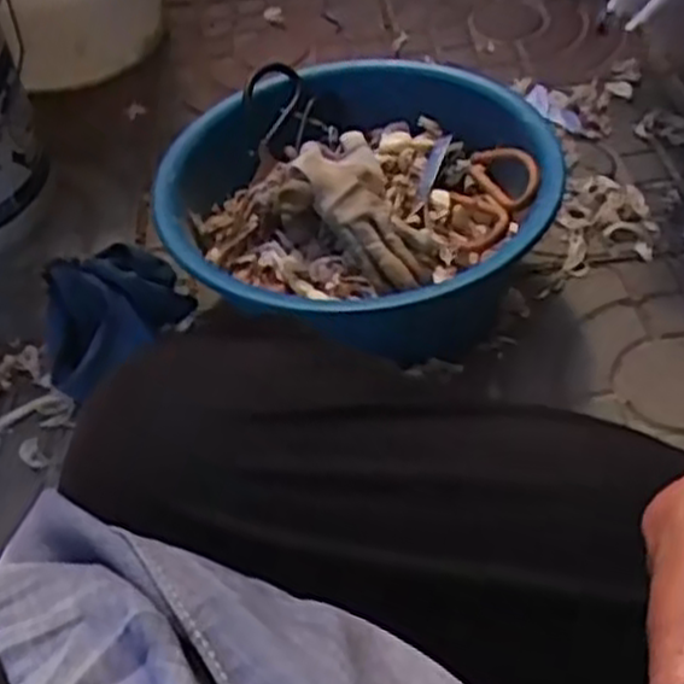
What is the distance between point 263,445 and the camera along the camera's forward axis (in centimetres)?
27.9

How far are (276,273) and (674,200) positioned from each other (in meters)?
0.39

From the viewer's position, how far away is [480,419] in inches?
11.94

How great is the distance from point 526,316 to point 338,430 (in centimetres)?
51.4

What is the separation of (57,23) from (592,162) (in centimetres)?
60.1

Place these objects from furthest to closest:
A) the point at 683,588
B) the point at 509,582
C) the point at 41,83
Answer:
the point at 41,83
the point at 509,582
the point at 683,588

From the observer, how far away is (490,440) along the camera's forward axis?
296 mm

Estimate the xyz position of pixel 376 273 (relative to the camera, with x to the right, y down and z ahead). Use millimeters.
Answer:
(27, -53, 689)

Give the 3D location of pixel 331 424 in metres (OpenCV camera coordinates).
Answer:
(-0.003, 0.026, 0.287)

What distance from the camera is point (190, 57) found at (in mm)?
1099

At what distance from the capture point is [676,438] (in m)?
0.69

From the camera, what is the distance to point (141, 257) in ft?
2.54

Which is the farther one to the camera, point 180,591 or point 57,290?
point 57,290

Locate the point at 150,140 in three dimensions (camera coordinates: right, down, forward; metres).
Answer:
(-0.218, -0.229, 1.014)

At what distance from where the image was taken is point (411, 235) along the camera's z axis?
693 millimetres

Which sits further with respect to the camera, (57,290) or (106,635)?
(57,290)

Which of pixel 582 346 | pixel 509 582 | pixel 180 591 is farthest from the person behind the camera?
pixel 582 346

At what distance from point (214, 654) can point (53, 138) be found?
2.878 feet

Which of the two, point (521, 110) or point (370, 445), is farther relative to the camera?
point (521, 110)

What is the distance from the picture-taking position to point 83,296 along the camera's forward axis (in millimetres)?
748

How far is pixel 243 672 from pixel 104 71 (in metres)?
0.94

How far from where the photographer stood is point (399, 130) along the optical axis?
830 mm

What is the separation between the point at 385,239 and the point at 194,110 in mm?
459
